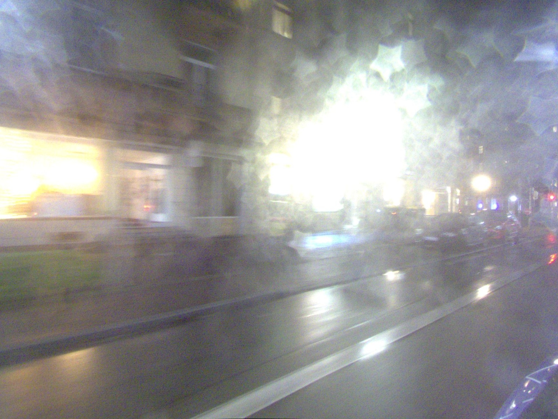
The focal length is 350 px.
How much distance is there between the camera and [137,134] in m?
11.2

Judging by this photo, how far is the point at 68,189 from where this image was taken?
48.0ft

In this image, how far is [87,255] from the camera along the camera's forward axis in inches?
289

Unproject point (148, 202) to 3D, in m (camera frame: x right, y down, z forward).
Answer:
(-4.68, -0.25, 12.17)

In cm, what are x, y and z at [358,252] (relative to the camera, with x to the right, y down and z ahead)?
(249, 131, 1115)

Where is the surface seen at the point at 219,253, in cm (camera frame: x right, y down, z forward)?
(-165, 116, 939)

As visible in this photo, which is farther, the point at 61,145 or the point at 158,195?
the point at 158,195

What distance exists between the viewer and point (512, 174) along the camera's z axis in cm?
4527

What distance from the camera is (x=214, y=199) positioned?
13564 millimetres

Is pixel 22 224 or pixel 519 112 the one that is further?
pixel 519 112

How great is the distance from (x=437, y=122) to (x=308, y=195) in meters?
14.7

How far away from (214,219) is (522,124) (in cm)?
4128

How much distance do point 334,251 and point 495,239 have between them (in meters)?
11.7

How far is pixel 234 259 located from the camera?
28.7 feet

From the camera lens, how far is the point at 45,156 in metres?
14.1

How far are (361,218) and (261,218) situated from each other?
7.58m

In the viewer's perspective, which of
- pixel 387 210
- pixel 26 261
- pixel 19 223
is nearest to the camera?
pixel 26 261

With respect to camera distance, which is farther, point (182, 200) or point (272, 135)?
point (272, 135)

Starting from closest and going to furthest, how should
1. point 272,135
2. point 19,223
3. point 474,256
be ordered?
point 19,223 → point 474,256 → point 272,135

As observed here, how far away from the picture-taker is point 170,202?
12726 millimetres

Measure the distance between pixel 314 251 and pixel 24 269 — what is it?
7.39 meters

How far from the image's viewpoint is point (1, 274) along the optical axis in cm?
533

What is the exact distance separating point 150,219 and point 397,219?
45.4 feet
